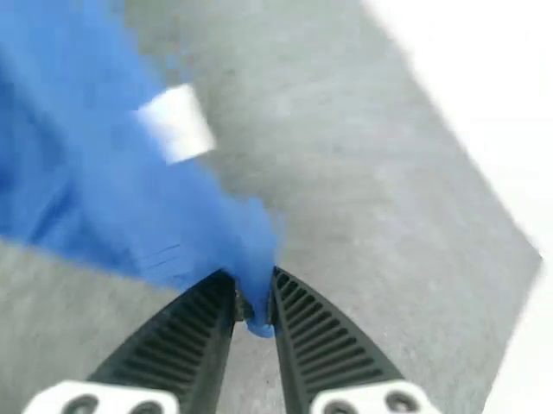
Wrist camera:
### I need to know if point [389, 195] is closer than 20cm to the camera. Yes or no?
no

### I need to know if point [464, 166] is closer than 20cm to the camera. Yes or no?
no

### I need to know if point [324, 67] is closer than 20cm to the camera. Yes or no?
no

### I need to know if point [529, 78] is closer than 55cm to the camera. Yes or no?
yes

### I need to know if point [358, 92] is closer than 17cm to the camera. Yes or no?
no

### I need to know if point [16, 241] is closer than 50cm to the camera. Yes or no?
yes

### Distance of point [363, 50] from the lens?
roughly 41.8cm

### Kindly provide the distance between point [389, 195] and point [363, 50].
roughly 15.9cm

